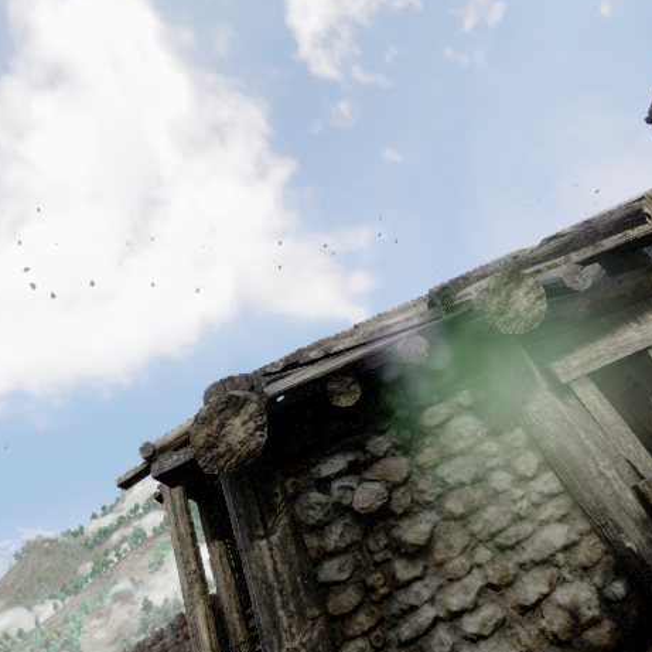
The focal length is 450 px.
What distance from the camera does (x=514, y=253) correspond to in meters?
6.87

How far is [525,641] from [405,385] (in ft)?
6.91

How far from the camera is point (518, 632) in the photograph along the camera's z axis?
10.2 ft

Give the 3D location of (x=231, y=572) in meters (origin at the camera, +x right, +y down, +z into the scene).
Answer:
(-2.03, 5.39, 10.12)

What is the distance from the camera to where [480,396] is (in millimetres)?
4123

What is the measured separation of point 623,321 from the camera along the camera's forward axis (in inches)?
180

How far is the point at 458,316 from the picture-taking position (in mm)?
4290

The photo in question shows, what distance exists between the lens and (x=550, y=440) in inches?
147

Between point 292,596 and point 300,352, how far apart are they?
6737 millimetres

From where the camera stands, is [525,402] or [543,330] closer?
[525,402]

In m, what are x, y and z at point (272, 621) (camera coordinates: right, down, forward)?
(-0.36, 2.06, 3.21)

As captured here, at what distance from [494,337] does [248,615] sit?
10371 mm

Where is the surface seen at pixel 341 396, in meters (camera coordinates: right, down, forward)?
(0.15, 0.60, 3.85)

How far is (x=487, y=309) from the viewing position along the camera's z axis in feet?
12.2

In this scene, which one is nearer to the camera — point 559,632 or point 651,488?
point 559,632

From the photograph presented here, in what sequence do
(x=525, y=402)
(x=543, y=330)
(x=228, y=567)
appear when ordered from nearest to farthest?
(x=525, y=402)
(x=543, y=330)
(x=228, y=567)

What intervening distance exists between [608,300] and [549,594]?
9.69 feet

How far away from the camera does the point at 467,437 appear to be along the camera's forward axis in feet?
12.9

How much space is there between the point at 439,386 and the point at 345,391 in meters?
0.96

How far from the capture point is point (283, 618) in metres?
3.18

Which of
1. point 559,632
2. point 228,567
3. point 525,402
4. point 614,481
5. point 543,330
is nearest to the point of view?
point 559,632

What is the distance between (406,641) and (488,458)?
1507mm

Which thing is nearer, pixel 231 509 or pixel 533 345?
pixel 231 509
